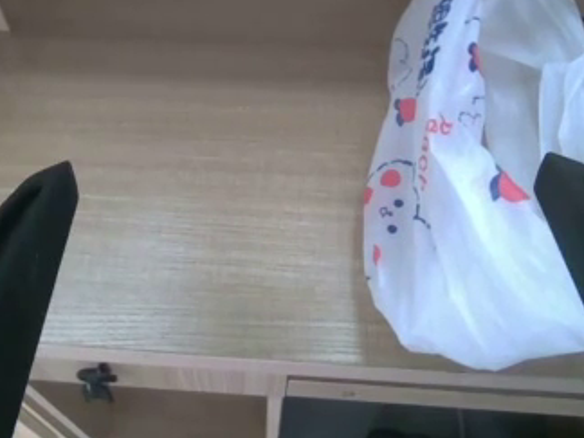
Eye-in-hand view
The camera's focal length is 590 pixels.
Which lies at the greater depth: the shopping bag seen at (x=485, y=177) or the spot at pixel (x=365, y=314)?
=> The spot at pixel (x=365, y=314) is more distant.
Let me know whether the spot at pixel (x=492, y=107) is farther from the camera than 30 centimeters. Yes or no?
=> Yes.
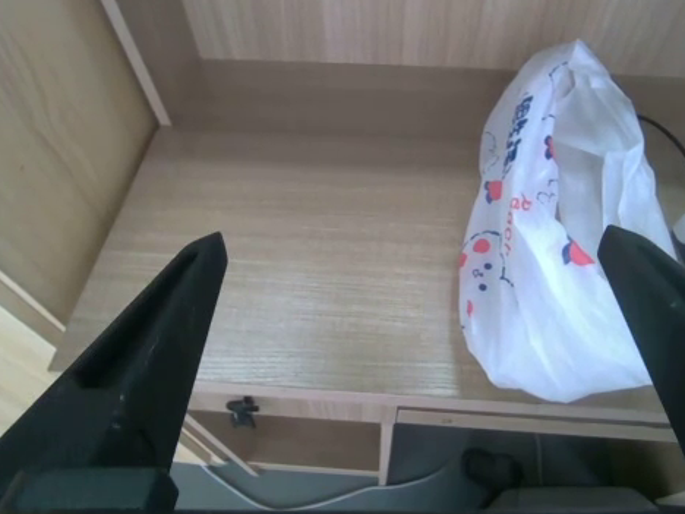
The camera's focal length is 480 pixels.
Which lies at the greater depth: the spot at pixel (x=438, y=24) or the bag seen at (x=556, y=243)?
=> The spot at pixel (x=438, y=24) is more distant.
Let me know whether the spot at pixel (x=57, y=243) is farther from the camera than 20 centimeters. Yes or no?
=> Yes.
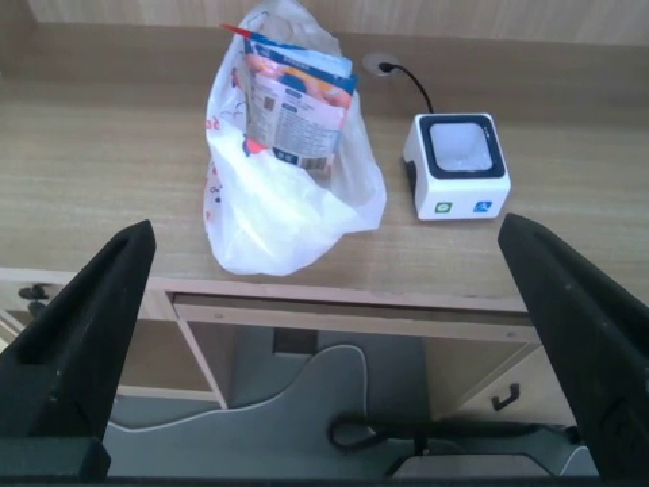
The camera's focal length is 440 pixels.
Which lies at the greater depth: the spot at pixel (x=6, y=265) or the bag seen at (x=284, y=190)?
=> The spot at pixel (x=6, y=265) is more distant.
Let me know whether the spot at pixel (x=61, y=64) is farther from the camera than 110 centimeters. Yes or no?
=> No.
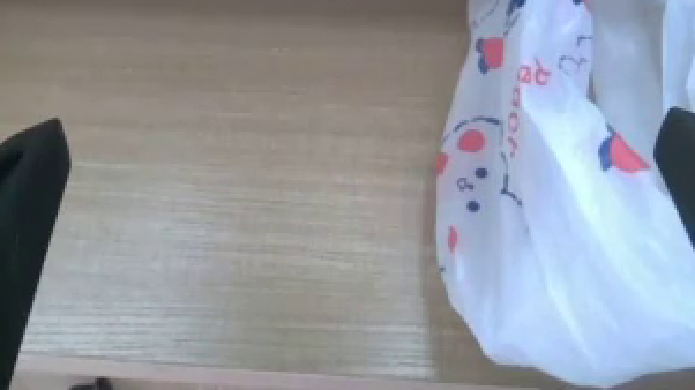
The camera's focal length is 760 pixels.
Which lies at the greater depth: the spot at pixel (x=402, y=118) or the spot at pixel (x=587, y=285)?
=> The spot at pixel (x=402, y=118) is more distant.
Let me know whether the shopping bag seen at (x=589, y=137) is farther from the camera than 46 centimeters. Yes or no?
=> No.
